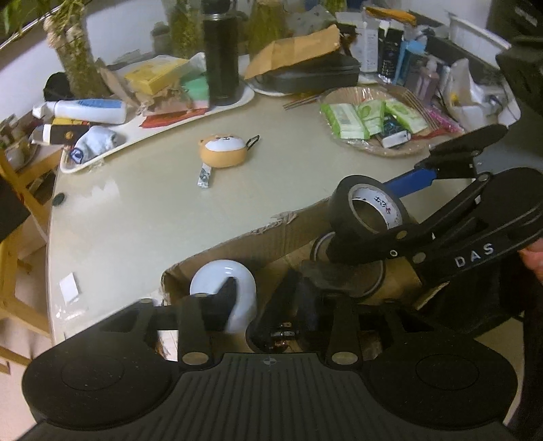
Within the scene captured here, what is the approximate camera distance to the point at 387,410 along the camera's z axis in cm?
3.9

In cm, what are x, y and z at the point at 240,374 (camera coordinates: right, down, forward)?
(-0.7, 3.6, 5.3)

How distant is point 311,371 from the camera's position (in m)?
0.054

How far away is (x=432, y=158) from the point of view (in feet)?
0.555

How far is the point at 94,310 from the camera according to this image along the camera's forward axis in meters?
0.235

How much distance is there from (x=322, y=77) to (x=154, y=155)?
1.155 feet

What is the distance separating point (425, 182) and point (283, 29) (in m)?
0.597

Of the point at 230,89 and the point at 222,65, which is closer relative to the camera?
the point at 222,65

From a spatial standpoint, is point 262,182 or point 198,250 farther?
point 262,182

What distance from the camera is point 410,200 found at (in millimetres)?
337

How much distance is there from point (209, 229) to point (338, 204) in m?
0.178

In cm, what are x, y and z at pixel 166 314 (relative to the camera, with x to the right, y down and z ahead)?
(-4.0, 3.4, 8.7)

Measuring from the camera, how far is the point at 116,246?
0.287m

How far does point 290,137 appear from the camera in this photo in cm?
41.0

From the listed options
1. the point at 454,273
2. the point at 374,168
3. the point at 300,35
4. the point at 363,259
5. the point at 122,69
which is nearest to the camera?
the point at 454,273

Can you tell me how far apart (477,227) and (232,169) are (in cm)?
32.5

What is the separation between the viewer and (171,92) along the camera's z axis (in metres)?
0.375

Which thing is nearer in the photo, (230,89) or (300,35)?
(230,89)

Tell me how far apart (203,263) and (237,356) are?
15.4 centimetres

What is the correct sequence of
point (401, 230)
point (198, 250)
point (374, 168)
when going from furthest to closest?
point (374, 168)
point (198, 250)
point (401, 230)

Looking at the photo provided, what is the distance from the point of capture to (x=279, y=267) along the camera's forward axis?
272 millimetres

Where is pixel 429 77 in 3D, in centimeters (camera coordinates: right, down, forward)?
(39.6, -36.7, 44.8)

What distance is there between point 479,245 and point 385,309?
0.172 feet
